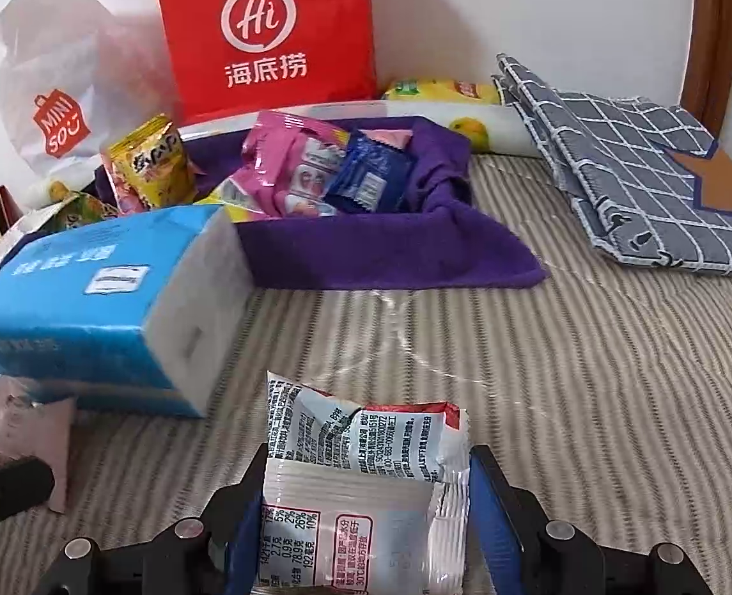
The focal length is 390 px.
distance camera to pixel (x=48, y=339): 0.115 meters
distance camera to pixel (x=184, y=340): 0.133 meters
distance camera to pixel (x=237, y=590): 0.058 meters
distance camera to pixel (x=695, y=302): 0.185 meters
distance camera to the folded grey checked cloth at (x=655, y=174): 0.268 meters
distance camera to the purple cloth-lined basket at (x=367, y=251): 0.190 meters
